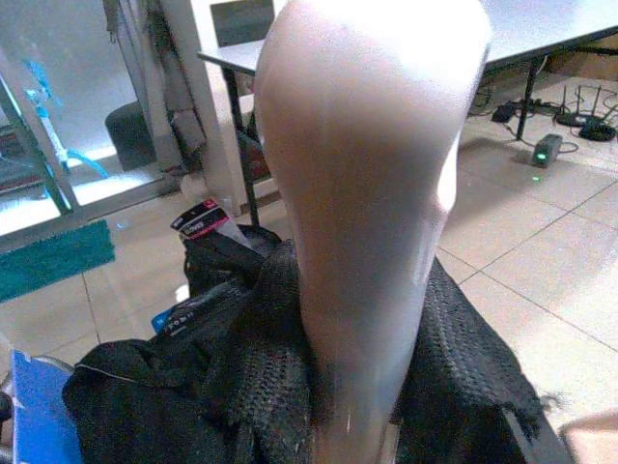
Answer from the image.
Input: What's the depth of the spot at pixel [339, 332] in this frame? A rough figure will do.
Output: That's 6 cm.
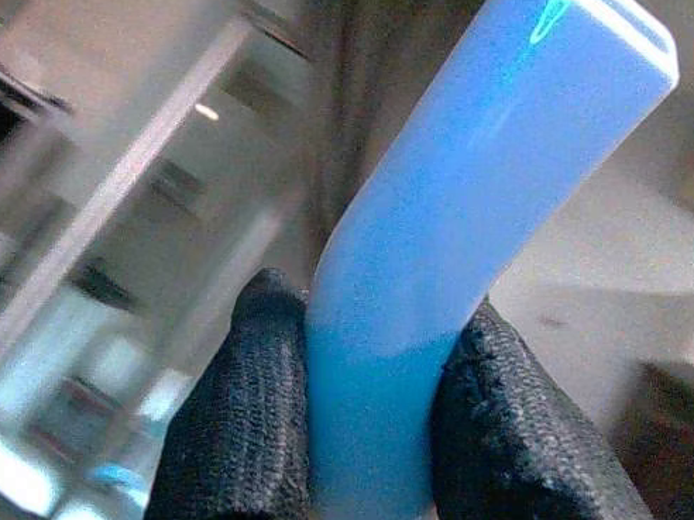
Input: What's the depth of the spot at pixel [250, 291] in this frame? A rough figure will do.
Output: That's 9 cm.
